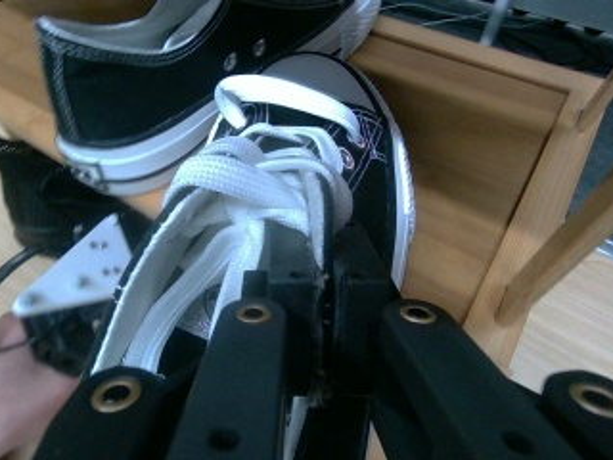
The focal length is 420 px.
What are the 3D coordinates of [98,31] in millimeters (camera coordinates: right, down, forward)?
(-99, -94, 188)

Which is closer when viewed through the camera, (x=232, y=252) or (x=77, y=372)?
(x=232, y=252)

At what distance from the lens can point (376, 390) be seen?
81mm

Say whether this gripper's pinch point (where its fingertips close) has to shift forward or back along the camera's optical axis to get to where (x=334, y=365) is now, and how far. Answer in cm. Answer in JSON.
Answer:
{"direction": "back", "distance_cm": 2.8}

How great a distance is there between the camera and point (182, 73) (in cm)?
18.6

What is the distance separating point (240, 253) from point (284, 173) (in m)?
0.025

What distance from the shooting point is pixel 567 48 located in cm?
170.1

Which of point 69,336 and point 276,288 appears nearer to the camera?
point 276,288

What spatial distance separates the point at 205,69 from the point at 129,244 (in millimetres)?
129

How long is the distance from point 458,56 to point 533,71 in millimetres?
46

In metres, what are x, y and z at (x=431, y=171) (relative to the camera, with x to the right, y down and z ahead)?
(0.065, -0.031, 0.227)

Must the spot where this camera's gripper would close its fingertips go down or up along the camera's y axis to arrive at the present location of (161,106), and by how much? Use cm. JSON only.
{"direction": "up", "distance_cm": 6.5}

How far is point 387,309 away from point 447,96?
0.732 feet

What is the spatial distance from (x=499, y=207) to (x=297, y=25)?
0.475ft

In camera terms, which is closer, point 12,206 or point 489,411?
point 489,411

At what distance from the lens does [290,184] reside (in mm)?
113

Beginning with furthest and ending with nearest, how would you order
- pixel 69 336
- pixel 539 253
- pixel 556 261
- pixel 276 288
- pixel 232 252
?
pixel 69 336
pixel 539 253
pixel 556 261
pixel 232 252
pixel 276 288

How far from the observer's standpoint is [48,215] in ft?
1.144

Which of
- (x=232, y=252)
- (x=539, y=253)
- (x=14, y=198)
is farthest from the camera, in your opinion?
(x=14, y=198)

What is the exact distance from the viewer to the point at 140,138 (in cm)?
18.4

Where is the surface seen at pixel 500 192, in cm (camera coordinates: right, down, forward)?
(9.7, -1.9, 21.9)

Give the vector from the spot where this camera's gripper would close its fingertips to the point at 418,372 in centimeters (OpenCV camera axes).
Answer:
(1.8, 1.2, -5.1)

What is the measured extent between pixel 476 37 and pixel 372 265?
75.76 inches

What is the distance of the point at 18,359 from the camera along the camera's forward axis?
0.266 m

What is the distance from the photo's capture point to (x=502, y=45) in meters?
1.701

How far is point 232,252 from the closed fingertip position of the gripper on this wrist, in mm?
20

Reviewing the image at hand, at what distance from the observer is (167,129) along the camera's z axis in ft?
0.626
